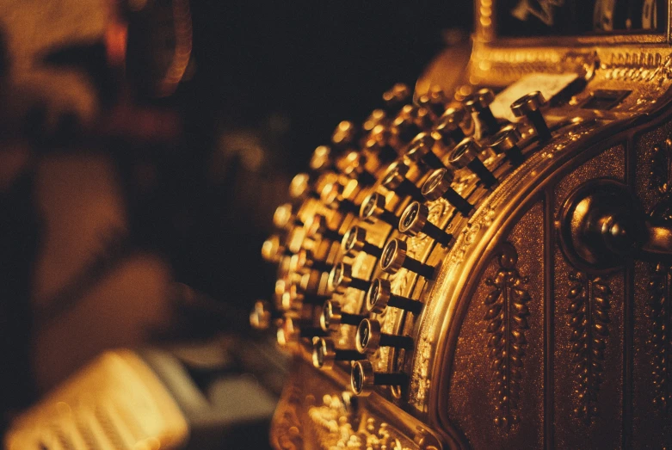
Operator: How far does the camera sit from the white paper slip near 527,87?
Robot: Around 30.5 inches.
